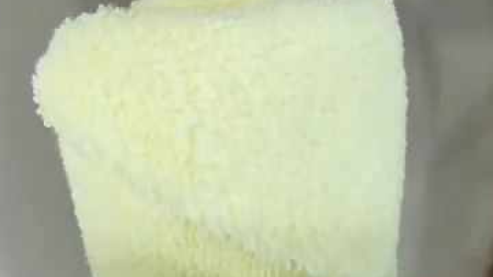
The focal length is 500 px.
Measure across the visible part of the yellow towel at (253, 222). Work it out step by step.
Physical size ~ 6.6 cm
Edge pixels: (80, 226), (398, 219)
Size in the image = sqrt((398 - 80)**2 + (226 - 219)**2) = 318 px
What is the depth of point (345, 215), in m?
0.090
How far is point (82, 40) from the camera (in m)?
0.082
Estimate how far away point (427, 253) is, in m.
0.196
